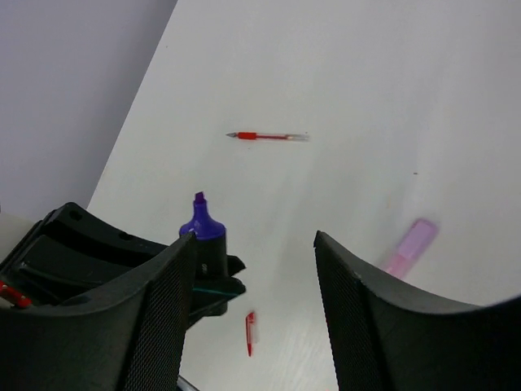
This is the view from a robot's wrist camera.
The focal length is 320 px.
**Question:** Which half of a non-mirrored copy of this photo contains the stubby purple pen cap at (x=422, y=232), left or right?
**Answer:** right

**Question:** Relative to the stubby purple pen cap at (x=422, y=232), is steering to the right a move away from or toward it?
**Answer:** toward

